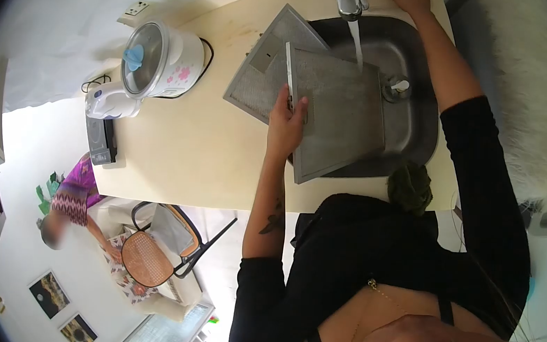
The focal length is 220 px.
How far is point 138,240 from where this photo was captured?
1.302m

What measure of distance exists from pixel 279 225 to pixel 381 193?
247 millimetres

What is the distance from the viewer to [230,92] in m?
0.398

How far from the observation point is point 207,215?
174.1cm

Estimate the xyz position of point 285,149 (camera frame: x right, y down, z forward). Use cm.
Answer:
(1.9, -3.4, 34.3)

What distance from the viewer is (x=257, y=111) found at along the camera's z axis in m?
0.447

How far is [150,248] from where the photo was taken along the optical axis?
52.92 inches

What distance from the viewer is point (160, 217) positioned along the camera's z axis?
4.417 feet

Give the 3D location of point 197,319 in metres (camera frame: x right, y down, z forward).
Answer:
(-0.884, 1.630, 1.868)

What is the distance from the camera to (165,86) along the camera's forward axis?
43.6 centimetres

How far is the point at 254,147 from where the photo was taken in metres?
0.548

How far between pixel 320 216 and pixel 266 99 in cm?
28.8

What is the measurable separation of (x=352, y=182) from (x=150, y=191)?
0.743 metres

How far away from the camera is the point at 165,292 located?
5.846 feet

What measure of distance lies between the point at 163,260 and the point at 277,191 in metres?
1.444

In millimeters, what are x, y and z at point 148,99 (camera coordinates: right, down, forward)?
(-438, -245, 626)

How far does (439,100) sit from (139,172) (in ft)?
3.128
